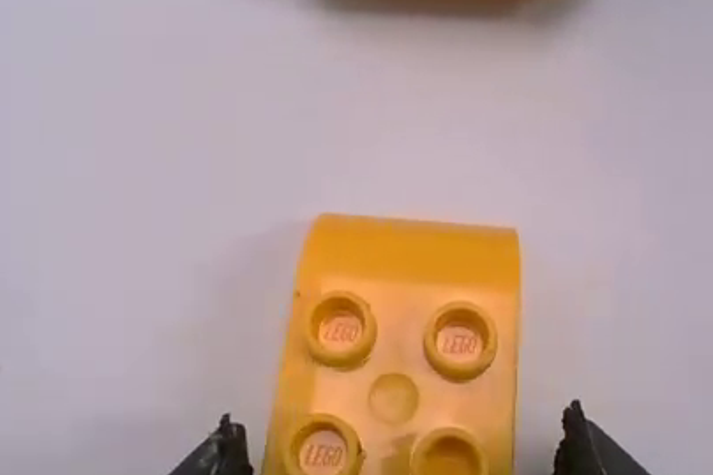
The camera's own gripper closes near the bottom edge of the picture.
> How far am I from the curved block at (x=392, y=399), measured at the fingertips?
0.013 m
